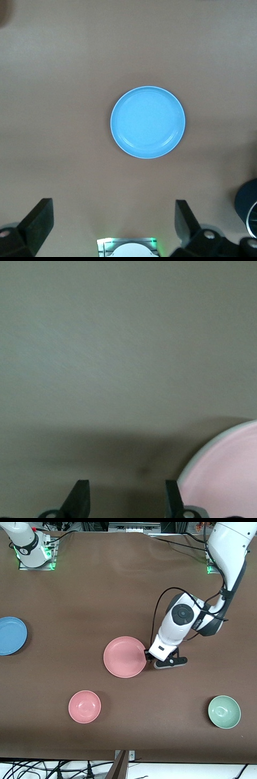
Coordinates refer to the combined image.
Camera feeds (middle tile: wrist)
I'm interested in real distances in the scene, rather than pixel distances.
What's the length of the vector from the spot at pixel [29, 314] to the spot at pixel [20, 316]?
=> about 8 millimetres
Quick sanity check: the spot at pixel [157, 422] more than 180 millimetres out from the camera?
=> yes
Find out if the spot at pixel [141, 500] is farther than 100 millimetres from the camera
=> yes
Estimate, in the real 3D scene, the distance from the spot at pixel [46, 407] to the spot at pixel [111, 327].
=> about 90 millimetres
